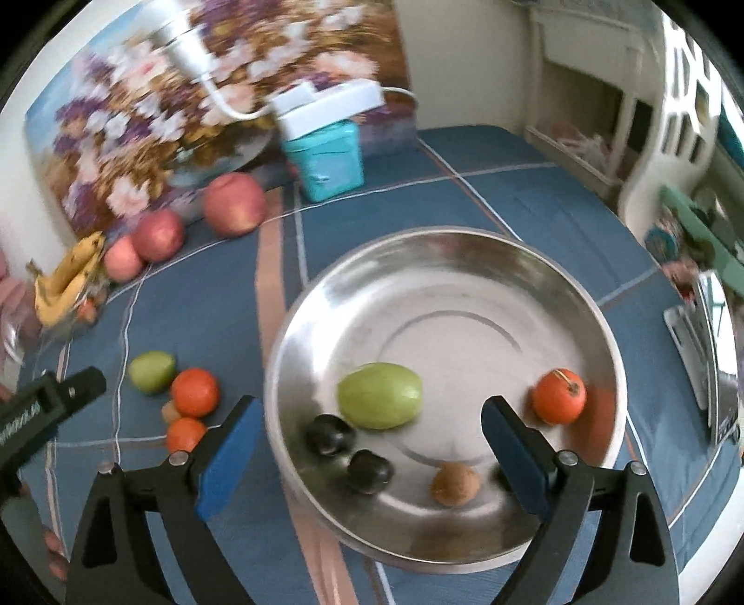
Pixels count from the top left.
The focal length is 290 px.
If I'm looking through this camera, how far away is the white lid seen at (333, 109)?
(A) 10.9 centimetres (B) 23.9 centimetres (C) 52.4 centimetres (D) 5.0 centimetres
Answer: B
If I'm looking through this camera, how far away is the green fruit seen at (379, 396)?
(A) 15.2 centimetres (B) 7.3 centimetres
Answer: A
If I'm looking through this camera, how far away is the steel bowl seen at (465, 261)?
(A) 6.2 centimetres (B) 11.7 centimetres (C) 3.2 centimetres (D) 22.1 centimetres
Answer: D
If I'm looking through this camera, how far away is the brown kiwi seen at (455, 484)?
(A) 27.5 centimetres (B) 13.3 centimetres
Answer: B
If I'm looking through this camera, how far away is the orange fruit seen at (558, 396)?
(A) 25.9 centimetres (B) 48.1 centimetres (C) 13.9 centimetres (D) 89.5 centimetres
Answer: C
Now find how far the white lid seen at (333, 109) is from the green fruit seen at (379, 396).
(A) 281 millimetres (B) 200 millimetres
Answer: A
